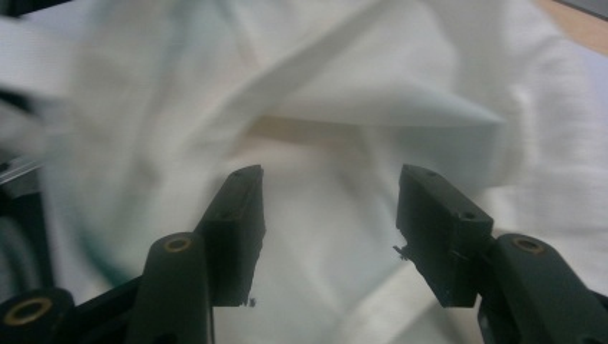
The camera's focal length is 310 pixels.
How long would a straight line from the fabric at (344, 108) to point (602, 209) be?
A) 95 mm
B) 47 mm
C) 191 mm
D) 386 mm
C)
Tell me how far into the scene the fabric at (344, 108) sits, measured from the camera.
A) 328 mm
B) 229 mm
B)
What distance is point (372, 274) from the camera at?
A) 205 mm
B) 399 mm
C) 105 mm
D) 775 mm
A)
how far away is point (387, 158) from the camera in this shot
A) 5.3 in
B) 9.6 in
B)
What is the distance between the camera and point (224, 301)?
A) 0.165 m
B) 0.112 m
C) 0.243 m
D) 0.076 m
D)
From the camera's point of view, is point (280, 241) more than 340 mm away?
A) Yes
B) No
B)
